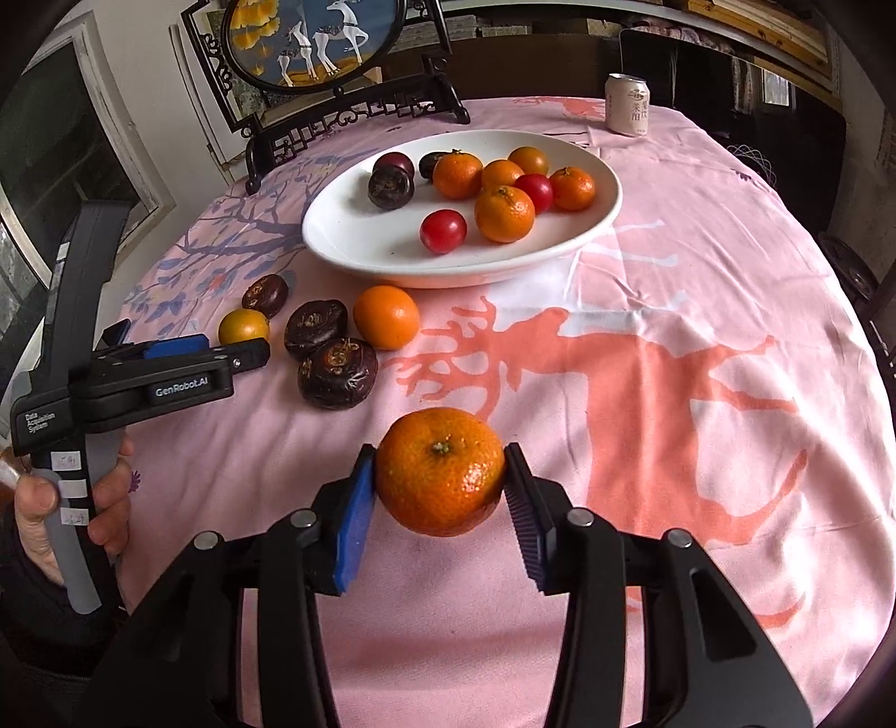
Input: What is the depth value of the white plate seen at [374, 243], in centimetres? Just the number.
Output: 25.2
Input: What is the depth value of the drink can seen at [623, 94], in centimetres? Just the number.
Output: 30.2
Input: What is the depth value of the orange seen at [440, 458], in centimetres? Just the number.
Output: 10.3
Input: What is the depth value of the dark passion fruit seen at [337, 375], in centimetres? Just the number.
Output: 16.8
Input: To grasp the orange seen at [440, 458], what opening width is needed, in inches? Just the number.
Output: 1.6
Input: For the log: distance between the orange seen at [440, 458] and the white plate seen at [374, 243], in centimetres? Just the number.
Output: 20.1
